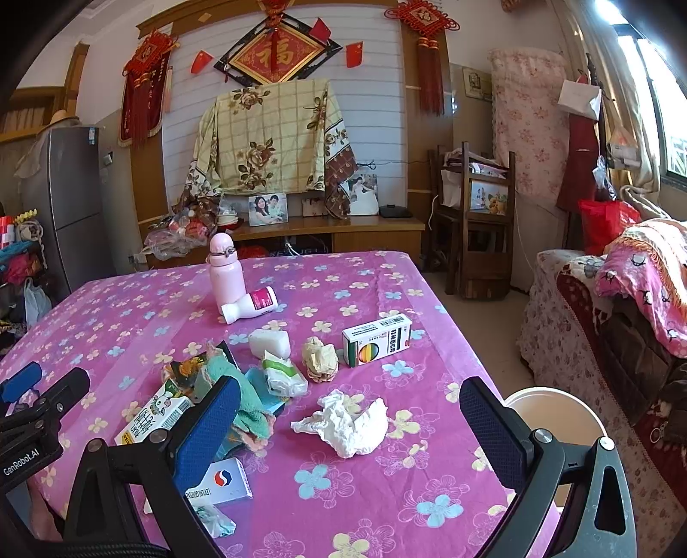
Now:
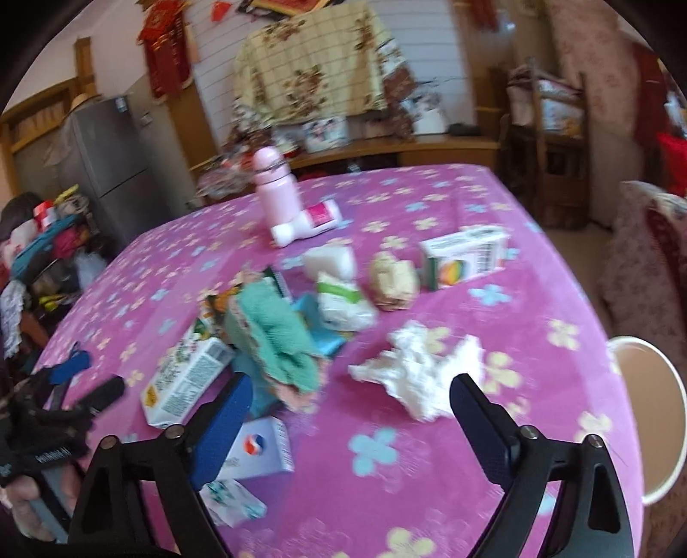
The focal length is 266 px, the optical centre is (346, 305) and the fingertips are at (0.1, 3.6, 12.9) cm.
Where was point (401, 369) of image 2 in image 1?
[329, 422]
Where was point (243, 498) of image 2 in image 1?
[217, 518]
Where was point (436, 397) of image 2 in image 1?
[356, 440]
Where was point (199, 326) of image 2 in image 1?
[170, 386]
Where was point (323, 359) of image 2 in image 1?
[271, 416]
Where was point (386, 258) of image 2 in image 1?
[316, 342]
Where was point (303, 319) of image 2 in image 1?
[253, 387]
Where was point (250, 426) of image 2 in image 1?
[217, 464]
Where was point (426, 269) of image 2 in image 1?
[347, 350]
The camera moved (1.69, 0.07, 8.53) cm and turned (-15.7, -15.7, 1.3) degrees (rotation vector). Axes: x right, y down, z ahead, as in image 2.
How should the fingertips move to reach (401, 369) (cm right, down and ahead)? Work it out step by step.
Match in image 1: (329, 422)
Lens distortion: too large to triangulate
Estimated depth ≈ 18.2 cm
Right of the camera ≈ 3.9 cm
Down from the camera ≈ 4.6 cm
Offset = (right, down, depth) - fingertips = (3.9, 4.6, 18.2) - (0.1, 3.6, 12.9) = (3.8, 1.0, 5.3) cm
Between the fingers? no
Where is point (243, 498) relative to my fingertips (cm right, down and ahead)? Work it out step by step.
Match in image 1: (217, 518)
Lens distortion: too large to triangulate
Estimated depth ≈ 14.8 cm
Right of the camera ≈ -7.6 cm
Down from the camera ≈ 14.4 cm
Offset = (right, down, depth) - fingertips = (-7.6, 14.4, 14.8) - (0.1, 3.6, 12.9) = (-7.7, 10.8, 1.9) cm
Between the fingers? no
